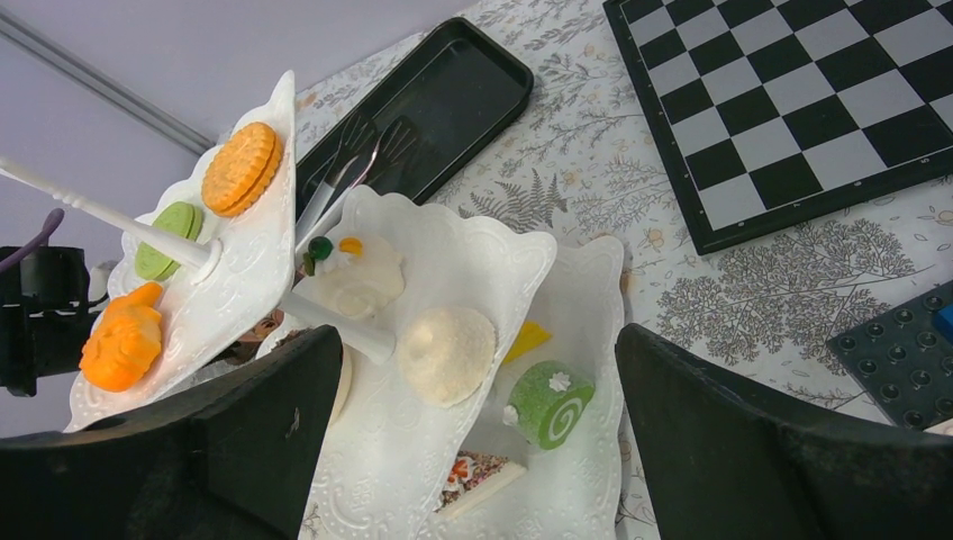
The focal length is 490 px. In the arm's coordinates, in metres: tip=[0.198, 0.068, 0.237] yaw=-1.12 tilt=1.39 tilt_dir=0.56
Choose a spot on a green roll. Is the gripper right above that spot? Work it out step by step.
Green roll: pixel (551, 396)
Where the gripper would land: (661, 442)
Offset right in the image: about -0.057 m
Offset up in the image: about 0.029 m
Image right, in the arm's axes = (cos(yaw), sin(yaw)) = (cos(-1.12), sin(-1.12)) = (0.436, -0.900)
Image up, in the arm's axes = (-sin(yaw), cos(yaw)) = (0.900, 0.436)
Move = offset right * image right + offset up * image up = -0.057 * (0.436, -0.900) + 0.029 * (0.900, 0.436) = (0.001, 0.064) m
New position = tip + move = (0.198, 0.068) + (0.001, 0.064) = (0.199, 0.132) m
Distance to move = sqrt(0.001^2 + 0.064^2) = 0.064 m
Lined up (within 0.02 m)? 0.064 >= 0.02, so no
